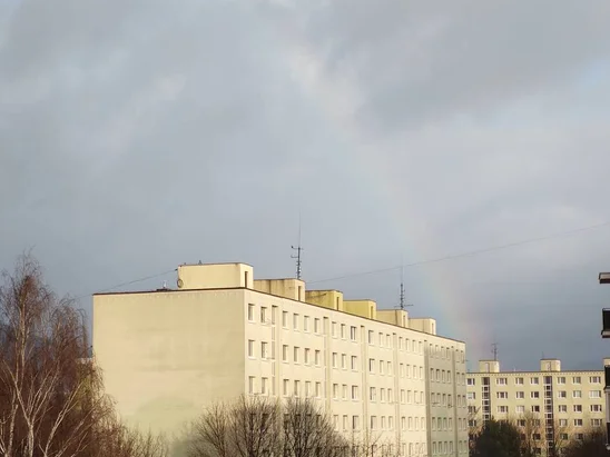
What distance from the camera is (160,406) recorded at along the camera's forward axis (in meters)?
75.4

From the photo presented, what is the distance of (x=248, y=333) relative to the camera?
7630cm

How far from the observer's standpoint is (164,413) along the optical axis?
7523cm

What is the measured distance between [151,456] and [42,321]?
2509 centimetres

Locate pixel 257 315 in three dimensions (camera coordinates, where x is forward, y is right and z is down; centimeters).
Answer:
(7823, -335, 615)

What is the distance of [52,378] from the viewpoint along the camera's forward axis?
4617cm

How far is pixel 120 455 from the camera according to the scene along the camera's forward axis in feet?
185

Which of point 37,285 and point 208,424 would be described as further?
point 208,424

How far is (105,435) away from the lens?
53.1 meters

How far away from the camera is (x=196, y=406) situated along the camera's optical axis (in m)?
74.8

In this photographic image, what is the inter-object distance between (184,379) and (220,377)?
2641 mm

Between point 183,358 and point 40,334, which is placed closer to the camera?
point 40,334

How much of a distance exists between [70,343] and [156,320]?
96.7 ft

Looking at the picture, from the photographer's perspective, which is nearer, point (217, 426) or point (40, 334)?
point (40, 334)

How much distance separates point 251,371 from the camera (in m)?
76.3

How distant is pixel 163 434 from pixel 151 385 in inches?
138

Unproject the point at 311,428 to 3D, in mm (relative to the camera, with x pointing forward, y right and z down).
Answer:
(76194, 423, 13837)

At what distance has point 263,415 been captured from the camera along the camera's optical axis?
71.2 meters

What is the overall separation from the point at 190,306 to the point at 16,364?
32008 mm

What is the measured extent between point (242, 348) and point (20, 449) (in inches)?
1115

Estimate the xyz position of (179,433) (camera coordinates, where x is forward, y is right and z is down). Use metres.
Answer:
(74.66, -8.46, 13.84)
